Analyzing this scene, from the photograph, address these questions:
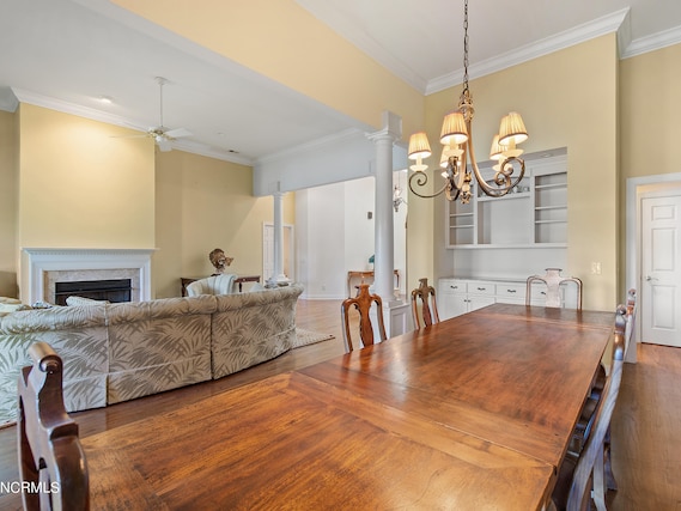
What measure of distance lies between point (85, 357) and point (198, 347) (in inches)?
33.4

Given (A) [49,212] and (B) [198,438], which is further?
(A) [49,212]

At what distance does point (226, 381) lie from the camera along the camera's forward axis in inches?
130

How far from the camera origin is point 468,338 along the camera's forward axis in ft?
6.81

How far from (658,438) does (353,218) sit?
7905mm

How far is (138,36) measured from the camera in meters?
3.32

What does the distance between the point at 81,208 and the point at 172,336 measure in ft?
11.1

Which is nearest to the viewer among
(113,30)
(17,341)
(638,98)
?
(17,341)

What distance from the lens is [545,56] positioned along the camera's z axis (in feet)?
12.8

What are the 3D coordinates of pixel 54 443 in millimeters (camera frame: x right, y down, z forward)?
(-383, 252, 461)

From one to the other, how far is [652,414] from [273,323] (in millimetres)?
3384

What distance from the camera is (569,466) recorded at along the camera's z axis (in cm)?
139

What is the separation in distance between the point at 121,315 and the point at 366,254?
24.9 feet

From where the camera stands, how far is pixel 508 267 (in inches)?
191

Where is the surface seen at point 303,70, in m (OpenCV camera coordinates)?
(-0.32, -1.59, 2.98)

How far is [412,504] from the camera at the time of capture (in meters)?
0.70

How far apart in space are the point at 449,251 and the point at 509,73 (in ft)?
7.60

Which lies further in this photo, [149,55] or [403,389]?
[149,55]

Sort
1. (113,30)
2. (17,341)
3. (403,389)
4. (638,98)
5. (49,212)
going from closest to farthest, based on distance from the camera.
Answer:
1. (403,389)
2. (17,341)
3. (113,30)
4. (638,98)
5. (49,212)

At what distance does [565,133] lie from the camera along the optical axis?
3.82 metres

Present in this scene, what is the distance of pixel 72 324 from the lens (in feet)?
8.51

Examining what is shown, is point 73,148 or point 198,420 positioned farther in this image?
point 73,148

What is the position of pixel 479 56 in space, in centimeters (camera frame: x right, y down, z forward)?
(161, -231, 408)
